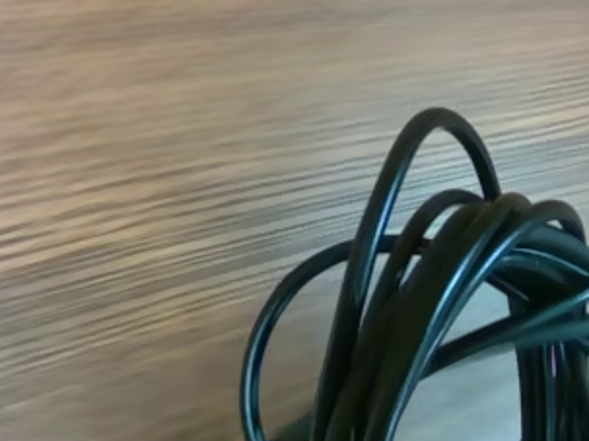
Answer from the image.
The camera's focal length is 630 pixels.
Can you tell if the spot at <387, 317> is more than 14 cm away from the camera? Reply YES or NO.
NO
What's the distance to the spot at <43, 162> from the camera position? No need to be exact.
It's 16 cm away.
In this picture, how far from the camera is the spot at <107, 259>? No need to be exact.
About 17 cm.
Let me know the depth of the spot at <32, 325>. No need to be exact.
16 cm or so.
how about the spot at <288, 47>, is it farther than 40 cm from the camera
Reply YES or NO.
NO
